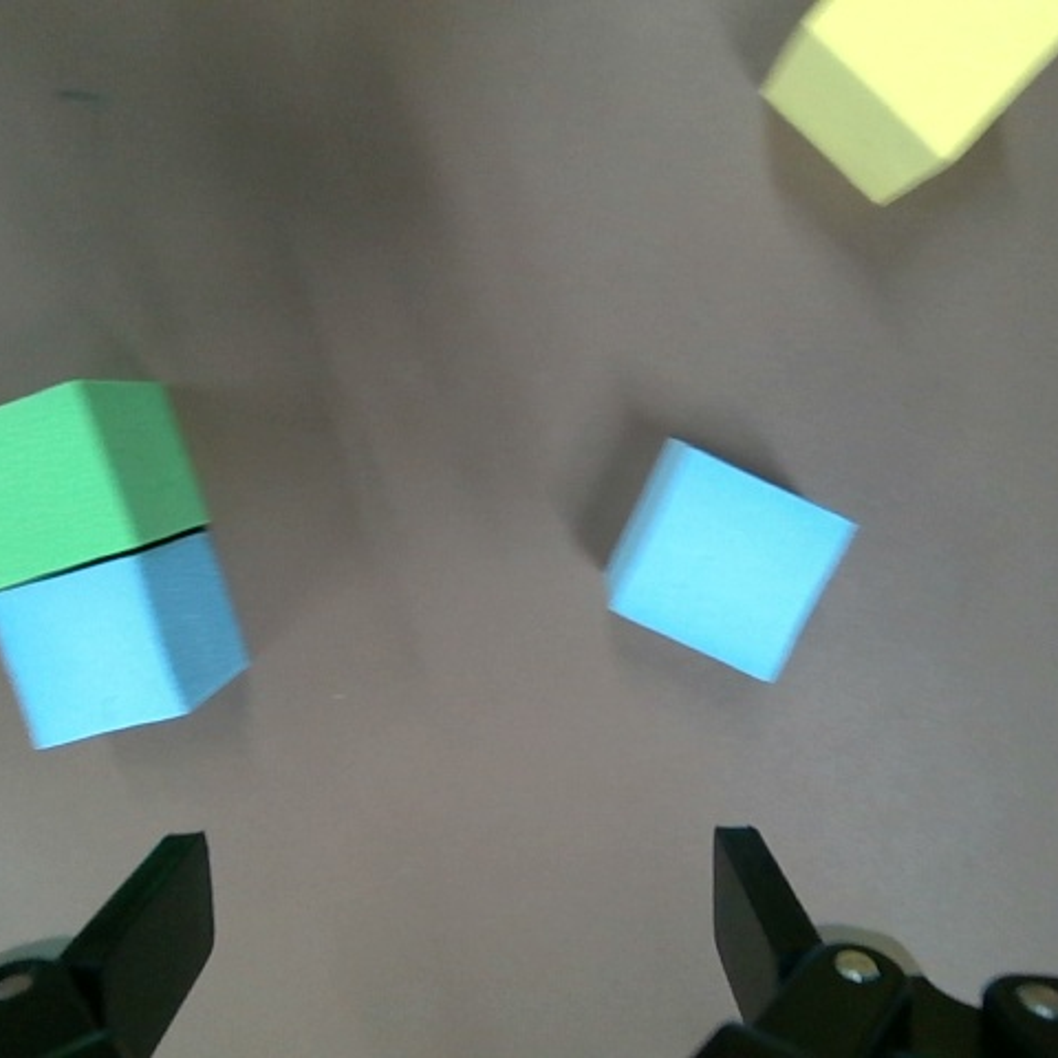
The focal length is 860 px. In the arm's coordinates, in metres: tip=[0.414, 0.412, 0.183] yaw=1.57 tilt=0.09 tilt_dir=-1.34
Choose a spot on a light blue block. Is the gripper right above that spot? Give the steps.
Light blue block: at (117, 640)
Spot straight below the gripper: (525, 618)
Error right in the picture ~ -0.137 m
Error up in the picture ~ 0.006 m (measured in the arm's xy plane; from this camera angle, the point appears below the landing spot)
Picture right, in the arm's axes = (cos(yaw), sin(yaw)) = (cos(1.57), sin(1.57)) = (0.001, 1.000)
Picture up, in the arm's axes = (-sin(yaw), cos(yaw)) = (-1.000, 0.001)
Move = error right * picture right + error up * picture up = -0.137 * (0.001, 1.000) + 0.006 * (-1.000, 0.001) = (-0.006, -0.137) m
New position = tip + move = (0.414, 0.412) + (-0.006, -0.137) = (0.408, 0.275) m
Distance to move = sqrt((-0.006)**2 + (-0.137)**2) = 0.137 m
Lined up (within 0.02 m)? 0.137 >= 0.02, so no
